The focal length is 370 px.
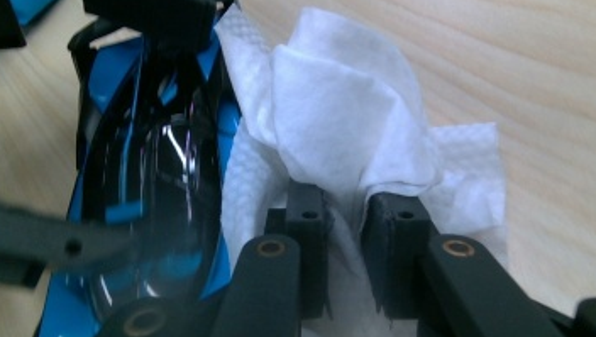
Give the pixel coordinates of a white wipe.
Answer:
(349, 124)

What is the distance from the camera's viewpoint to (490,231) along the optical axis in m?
0.090

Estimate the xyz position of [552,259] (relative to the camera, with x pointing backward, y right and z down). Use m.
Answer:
(-0.093, 0.067, 0.024)

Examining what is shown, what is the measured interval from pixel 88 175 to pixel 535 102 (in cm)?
13.8

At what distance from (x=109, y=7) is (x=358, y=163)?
0.324 feet

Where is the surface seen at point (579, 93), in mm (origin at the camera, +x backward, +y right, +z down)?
(-109, 86, -23)

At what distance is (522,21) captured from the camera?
125 mm

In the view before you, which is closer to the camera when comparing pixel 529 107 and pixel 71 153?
pixel 529 107

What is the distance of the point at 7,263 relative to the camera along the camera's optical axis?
74 millimetres

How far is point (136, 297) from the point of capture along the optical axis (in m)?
0.099

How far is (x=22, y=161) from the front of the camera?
6.86 inches

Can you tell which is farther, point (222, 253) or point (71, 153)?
point (71, 153)

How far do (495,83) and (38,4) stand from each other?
0.247m

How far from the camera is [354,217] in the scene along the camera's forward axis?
77mm

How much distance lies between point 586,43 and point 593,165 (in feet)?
0.143

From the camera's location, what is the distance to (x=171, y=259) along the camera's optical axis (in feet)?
0.322

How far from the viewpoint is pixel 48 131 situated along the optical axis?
0.178m

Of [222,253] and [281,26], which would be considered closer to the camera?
[222,253]
